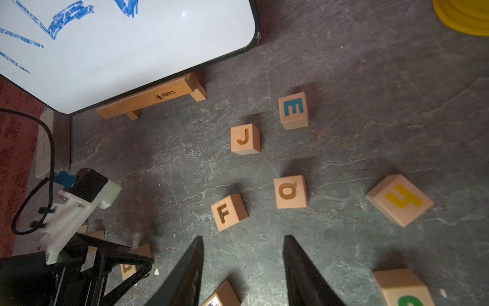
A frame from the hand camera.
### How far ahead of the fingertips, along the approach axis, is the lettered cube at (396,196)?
I'd say 5.0 cm.

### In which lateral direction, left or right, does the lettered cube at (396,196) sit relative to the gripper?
That's right.

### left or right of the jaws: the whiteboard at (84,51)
Left, as far as I can tell.

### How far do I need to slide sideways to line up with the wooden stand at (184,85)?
Close to 7.7 cm to the left.

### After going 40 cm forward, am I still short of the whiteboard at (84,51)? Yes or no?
no

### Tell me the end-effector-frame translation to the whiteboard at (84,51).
You'd move 21.1 cm to the left, 9.5 cm up and 19.2 cm forward.

